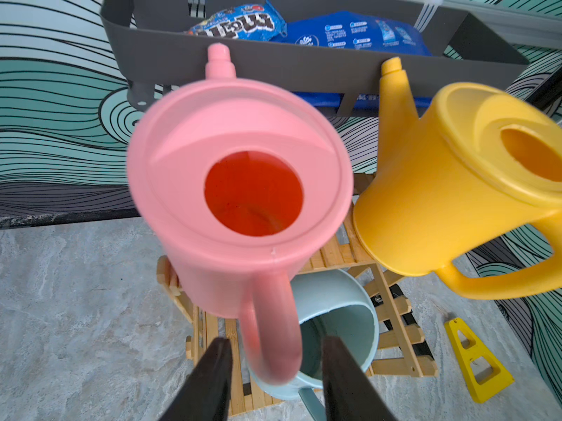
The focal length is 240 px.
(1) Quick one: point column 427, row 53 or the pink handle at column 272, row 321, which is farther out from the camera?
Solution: point column 427, row 53
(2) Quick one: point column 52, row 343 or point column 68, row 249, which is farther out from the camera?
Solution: point column 68, row 249
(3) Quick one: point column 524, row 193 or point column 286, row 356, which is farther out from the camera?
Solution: point column 524, row 193
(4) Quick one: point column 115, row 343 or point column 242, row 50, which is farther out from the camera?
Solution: point column 115, row 343
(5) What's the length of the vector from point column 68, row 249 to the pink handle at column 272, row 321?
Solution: 53.5 cm
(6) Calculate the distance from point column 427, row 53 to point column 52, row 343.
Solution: 65.5 cm
